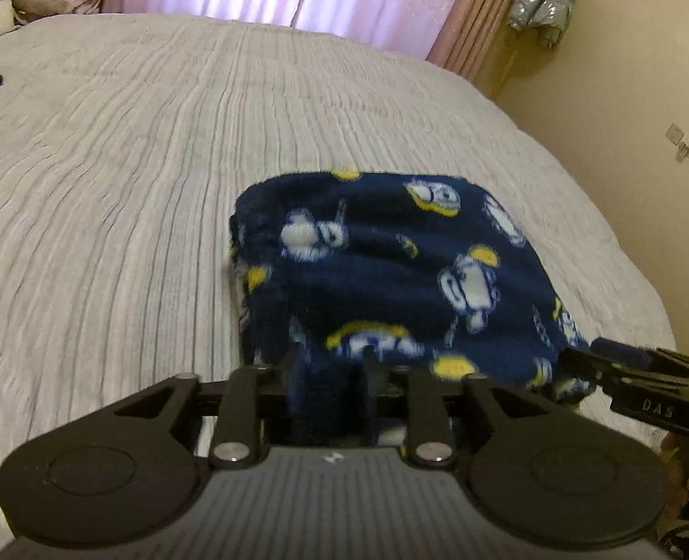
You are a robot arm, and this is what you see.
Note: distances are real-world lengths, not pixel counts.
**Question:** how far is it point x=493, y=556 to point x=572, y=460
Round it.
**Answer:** 3 cm

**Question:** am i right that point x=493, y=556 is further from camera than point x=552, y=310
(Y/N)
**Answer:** N

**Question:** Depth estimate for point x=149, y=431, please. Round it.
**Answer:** 6 cm

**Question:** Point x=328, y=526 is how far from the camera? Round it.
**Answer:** 5 cm

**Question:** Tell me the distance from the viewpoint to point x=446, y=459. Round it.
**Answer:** 6 cm

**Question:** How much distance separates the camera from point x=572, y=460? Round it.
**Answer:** 5 cm

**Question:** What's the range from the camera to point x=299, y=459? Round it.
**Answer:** 6 cm

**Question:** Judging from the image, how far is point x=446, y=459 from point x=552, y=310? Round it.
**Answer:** 26 cm

